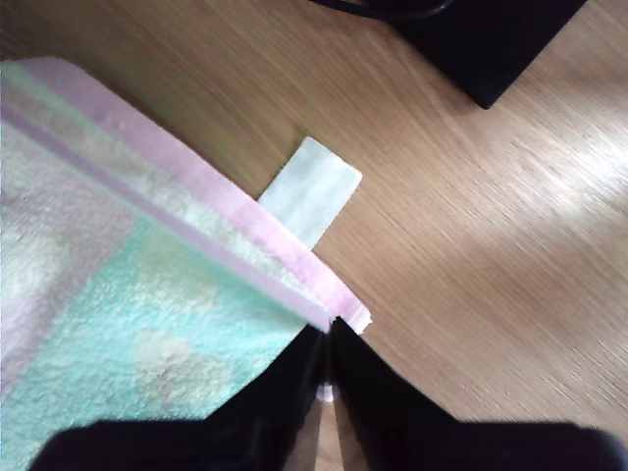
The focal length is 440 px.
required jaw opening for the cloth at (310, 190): 29 millimetres
